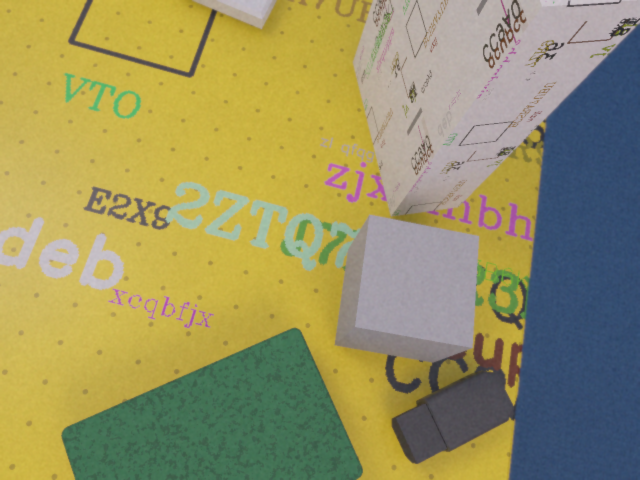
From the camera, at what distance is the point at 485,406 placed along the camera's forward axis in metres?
0.260

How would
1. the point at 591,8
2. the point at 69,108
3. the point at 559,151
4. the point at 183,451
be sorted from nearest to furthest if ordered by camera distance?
the point at 591,8
the point at 183,451
the point at 69,108
the point at 559,151

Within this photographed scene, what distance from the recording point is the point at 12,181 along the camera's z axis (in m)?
0.279

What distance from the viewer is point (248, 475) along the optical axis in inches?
8.97

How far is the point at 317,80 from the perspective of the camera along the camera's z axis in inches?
12.70

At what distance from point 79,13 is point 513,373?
0.971 ft

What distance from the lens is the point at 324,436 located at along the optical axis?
0.237 m

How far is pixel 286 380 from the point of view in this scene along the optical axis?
24.2cm

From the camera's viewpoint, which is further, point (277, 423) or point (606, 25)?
point (277, 423)

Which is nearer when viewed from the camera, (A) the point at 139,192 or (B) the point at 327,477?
(B) the point at 327,477

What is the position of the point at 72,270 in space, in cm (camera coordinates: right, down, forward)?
(-11.6, 1.4, 27.0)

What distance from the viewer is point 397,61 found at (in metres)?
0.262

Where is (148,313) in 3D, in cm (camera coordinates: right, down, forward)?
(-8.0, 3.4, 26.9)

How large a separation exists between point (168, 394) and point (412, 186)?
0.456 feet

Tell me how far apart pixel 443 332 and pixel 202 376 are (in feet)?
0.329

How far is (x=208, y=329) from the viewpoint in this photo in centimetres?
27.0
